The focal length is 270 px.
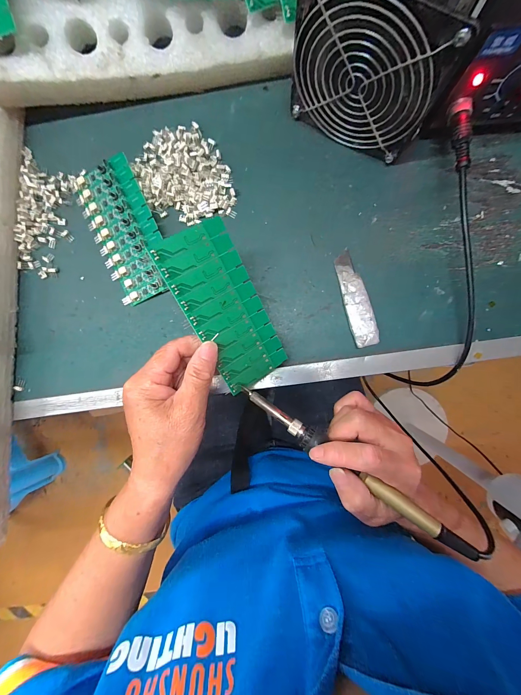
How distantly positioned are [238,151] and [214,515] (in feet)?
1.36

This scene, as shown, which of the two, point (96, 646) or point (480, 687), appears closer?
point (480, 687)

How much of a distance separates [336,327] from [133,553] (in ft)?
0.86

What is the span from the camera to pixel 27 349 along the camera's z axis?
29.7cm

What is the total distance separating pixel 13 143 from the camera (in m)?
0.28

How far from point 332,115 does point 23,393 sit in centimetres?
42.3

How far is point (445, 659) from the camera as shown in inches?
6.50

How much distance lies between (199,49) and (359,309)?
11.27 inches

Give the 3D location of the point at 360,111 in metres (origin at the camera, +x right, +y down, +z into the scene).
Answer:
(0.087, -0.205, 0.235)

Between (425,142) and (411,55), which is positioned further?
(425,142)

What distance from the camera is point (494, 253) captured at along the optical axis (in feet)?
0.88

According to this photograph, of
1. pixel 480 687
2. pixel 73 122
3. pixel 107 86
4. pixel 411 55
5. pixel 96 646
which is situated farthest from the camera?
pixel 73 122

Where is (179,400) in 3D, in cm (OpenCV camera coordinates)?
(-6.2, 4.0, 20.6)

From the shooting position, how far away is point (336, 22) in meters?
0.19

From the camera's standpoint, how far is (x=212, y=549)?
9.75 inches

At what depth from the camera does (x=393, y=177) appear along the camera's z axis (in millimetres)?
274

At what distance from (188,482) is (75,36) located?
1.744ft

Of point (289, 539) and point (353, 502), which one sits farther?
point (289, 539)

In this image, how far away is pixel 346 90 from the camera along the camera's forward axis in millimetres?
225

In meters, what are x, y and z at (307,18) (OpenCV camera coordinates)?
(0.034, -0.236, 0.194)

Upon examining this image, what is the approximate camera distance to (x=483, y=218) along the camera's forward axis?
0.27 meters

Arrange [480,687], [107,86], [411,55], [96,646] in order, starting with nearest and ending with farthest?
[480,687], [411,55], [96,646], [107,86]

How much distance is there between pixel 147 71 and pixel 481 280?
15.02 inches
